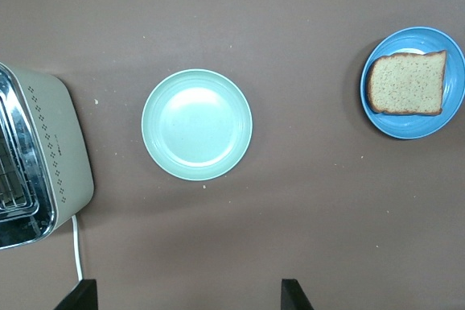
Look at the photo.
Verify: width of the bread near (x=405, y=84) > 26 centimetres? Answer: no
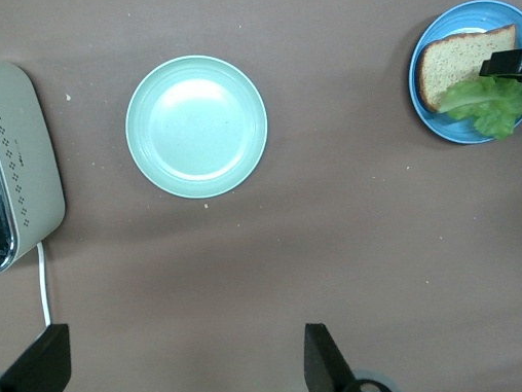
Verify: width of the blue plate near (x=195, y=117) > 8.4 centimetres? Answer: yes
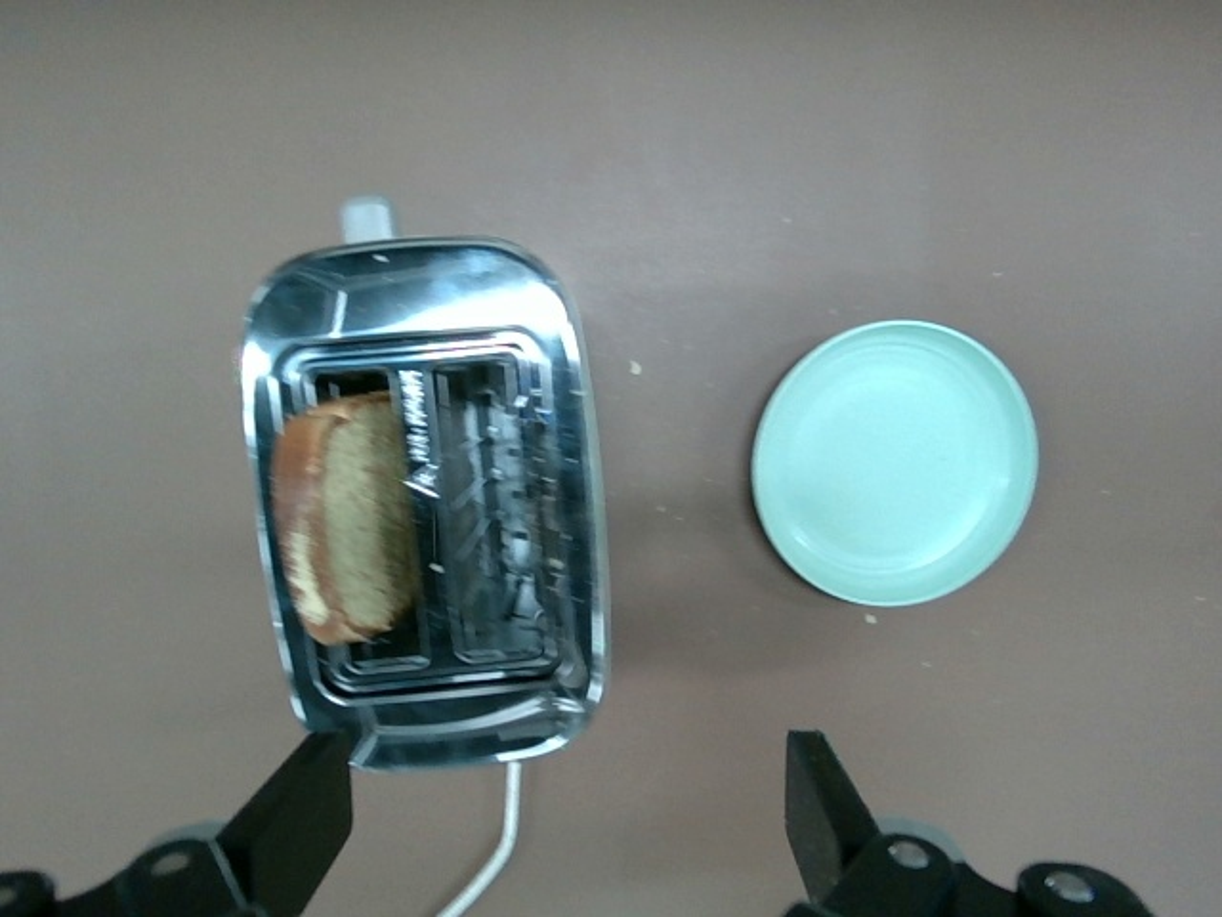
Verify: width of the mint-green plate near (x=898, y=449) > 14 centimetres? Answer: yes
